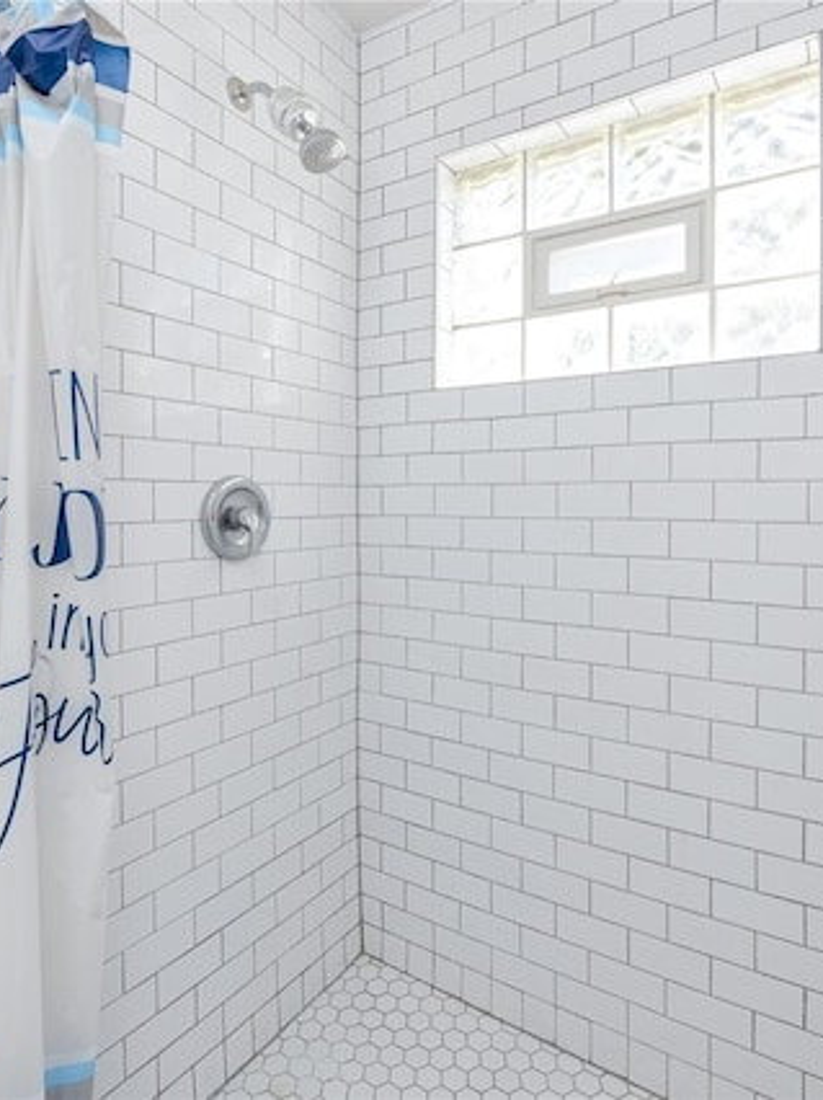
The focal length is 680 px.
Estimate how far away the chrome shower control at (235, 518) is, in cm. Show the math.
Edge pixels: (235, 475), (235, 561)
Real span ≈ 19.4 cm
Apparent span = 561 - 475 = 86 px
Distance = focal length × real span / apparent span = 680 × 19.4 / 86 = 153.4 cm
